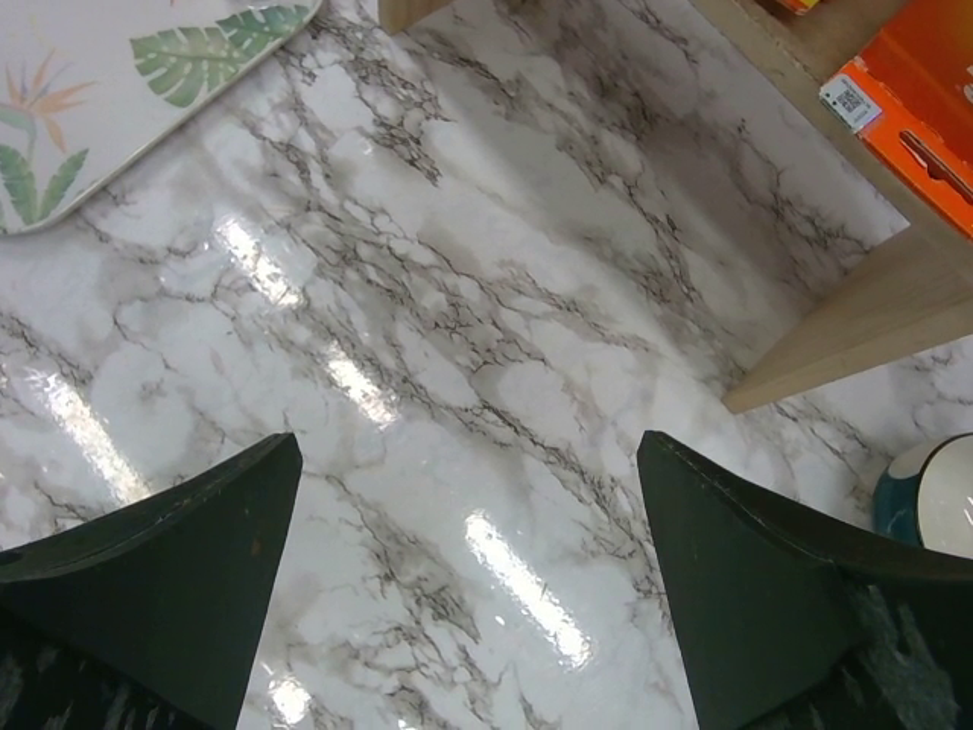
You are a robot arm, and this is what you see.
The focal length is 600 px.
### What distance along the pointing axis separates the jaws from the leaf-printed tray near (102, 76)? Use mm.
about 342mm

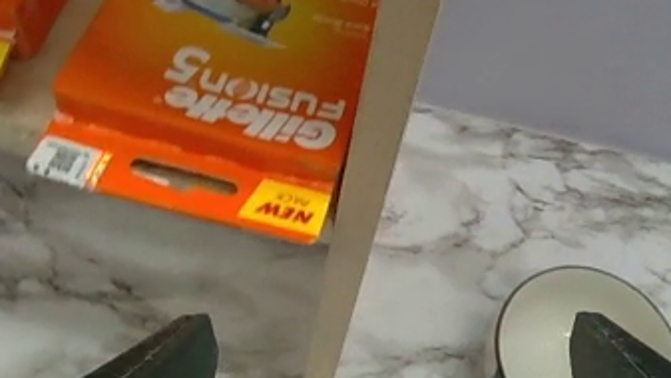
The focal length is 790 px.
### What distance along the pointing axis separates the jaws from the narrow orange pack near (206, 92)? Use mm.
about 130mm

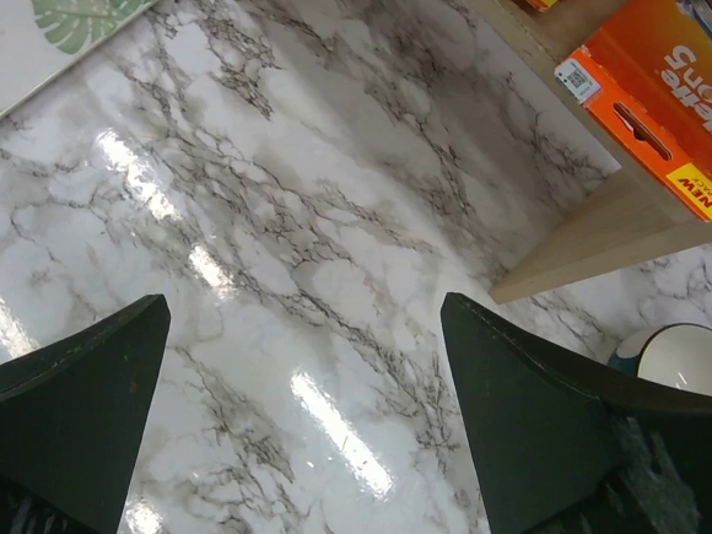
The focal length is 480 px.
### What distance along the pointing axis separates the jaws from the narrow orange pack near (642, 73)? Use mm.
about 120mm

